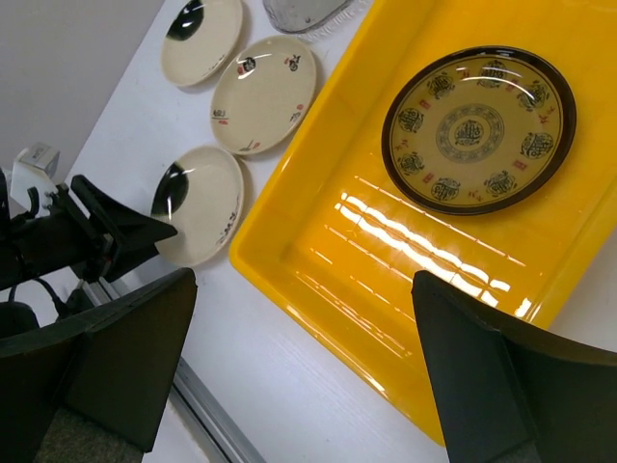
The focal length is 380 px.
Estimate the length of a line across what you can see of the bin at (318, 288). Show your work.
Physical size ≈ 24.4 cm
Opposite edges: (324, 88), (590, 264)
Size in pixels = √((590 - 324)² + (264 - 88)²) = 319 px
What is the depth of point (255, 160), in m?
0.444
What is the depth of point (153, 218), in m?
0.448
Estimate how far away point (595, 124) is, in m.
0.285
